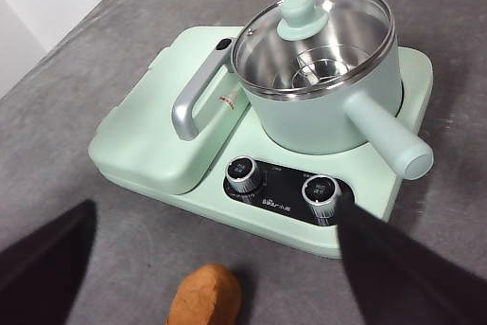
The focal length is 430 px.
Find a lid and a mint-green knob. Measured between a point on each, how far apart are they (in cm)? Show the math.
Lid: at (315, 42), depth ≈ 42.0 cm
Mint-green knob: at (304, 18), depth ≈ 38.2 cm
Difference across the image ≈ 2.4 cm
Depth difference = 42.0 - 38.2 = 3.8 cm
Straight-line distance = sqrt(difference across the image^2 + depth difference^2) = sqrt(2.4^2 + 3.8^2) = 4.5 cm
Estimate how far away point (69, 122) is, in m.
0.745
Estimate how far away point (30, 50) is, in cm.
157.1
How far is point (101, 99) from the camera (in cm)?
75.8
